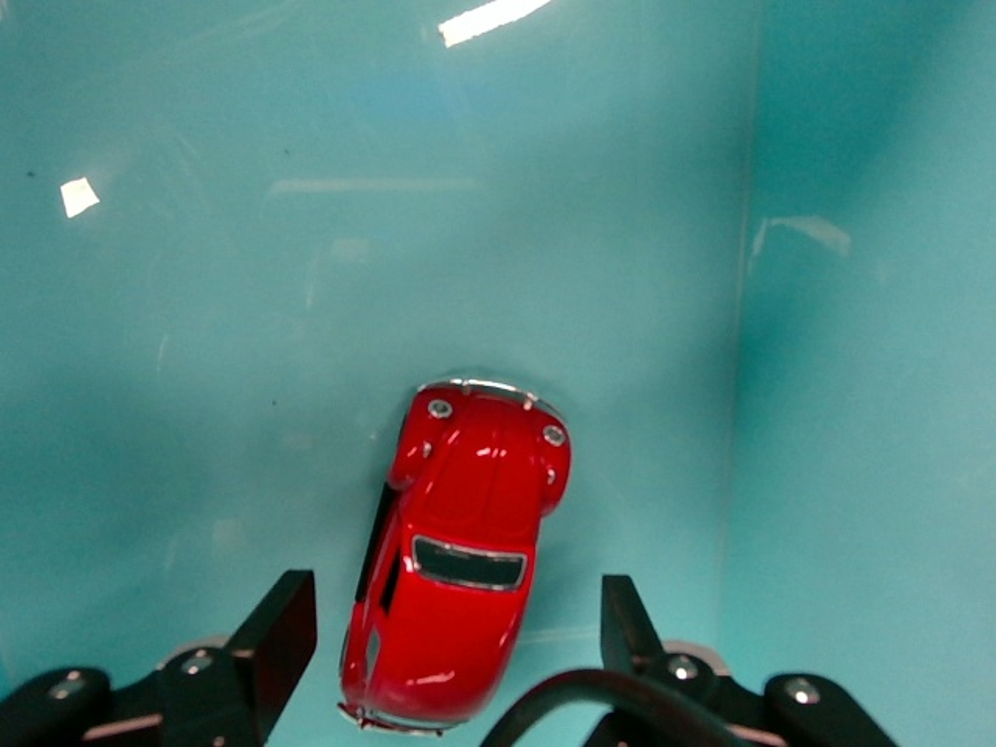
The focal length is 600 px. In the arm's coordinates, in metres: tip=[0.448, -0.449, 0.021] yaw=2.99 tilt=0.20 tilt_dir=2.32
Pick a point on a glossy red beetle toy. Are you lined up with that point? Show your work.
Glossy red beetle toy: at (483, 459)
Where the gripper would land: (462, 595)
Gap right in the image ≈ 0.006 m
Gap up in the image ≈ 0.039 m
Image right, in the arm's axes = (cos(yaw), sin(yaw)) = (cos(2.99), sin(2.99)) = (-0.989, 0.151)
Image up, in the arm's axes = (-sin(yaw), cos(yaw)) = (-0.151, -0.989)
Move = gap right × image right + gap up × image up = 0.006 × (-0.989, 0.151) + 0.039 × (-0.151, -0.989) = (-0.012, -0.038) m
Goal = tip + move = (0.448, -0.449) + (-0.012, -0.038) = (0.436, -0.487) m
Length of the move = √((-0.012)² + (-0.038)²) = 0.040 m
Lined up (within 0.02 m)? 0.040 ≥ 0.02, so no
